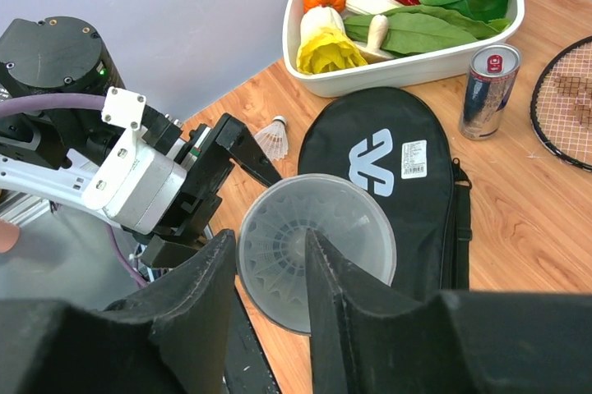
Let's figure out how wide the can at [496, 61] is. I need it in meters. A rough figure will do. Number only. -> 0.05
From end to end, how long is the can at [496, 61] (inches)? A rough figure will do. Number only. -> 5
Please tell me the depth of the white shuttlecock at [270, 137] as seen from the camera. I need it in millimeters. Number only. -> 606
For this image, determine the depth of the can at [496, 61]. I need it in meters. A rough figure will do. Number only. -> 0.40
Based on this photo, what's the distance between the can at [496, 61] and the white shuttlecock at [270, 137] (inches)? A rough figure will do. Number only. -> 13
